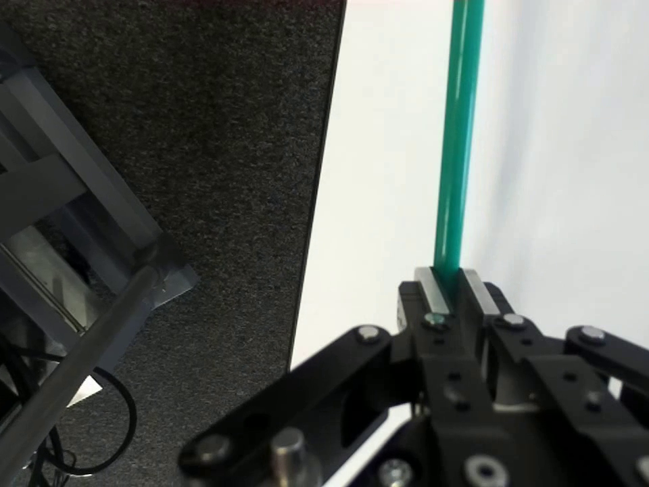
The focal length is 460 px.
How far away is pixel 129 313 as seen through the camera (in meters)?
0.740

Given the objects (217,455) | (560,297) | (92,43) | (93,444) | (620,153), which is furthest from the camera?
(93,444)

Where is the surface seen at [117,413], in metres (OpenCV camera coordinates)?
(-0.516, 0.426, 1.198)

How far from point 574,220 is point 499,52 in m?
0.085

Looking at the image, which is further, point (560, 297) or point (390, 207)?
point (560, 297)

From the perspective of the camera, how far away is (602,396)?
0.086 metres

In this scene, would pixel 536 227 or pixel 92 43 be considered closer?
pixel 536 227

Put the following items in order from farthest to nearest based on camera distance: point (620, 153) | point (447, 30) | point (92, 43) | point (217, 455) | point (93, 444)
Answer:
point (93, 444), point (92, 43), point (620, 153), point (447, 30), point (217, 455)

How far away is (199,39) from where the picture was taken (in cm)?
85.2

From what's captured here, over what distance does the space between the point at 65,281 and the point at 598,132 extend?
951 millimetres

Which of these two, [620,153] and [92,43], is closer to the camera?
[620,153]

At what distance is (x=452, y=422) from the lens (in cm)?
8.1

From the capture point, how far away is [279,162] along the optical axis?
940 mm

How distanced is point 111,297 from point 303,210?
427 millimetres

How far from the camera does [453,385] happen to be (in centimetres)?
9.1

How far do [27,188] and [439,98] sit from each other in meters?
0.754

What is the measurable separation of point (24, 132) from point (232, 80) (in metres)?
0.373

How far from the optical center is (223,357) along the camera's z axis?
1.130m

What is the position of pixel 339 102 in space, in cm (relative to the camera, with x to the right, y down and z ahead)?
(0.6, -5.6, 18.3)

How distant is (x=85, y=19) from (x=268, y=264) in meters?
0.561

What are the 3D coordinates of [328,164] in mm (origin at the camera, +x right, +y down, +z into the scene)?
(2, -33, 193)

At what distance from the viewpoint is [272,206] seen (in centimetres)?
97.8

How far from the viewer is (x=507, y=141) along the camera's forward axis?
0.191 meters
